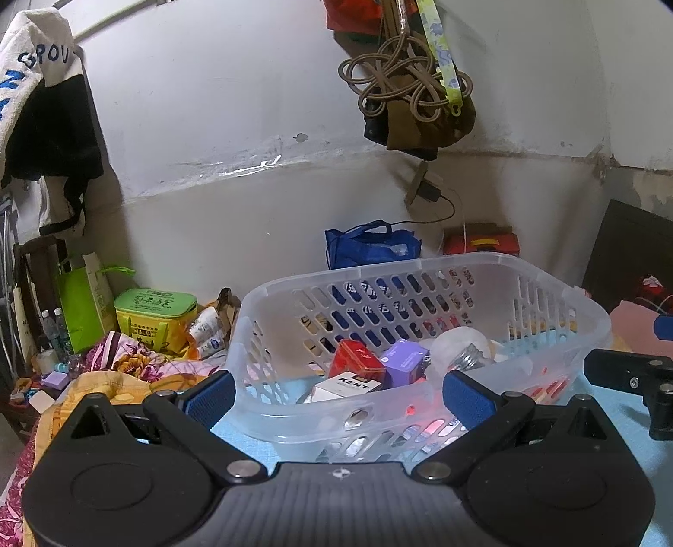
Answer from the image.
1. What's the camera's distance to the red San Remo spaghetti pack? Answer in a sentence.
There isn't a red San Remo spaghetti pack in this view.
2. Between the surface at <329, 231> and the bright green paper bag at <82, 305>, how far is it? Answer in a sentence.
A straight line from the bright green paper bag at <82, 305> to the surface at <329, 231> would be 31.6 inches long.
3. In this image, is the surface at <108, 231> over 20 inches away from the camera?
yes
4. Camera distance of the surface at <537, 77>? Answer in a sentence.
The image puts the surface at <537, 77> at a depth of 30.9 inches.
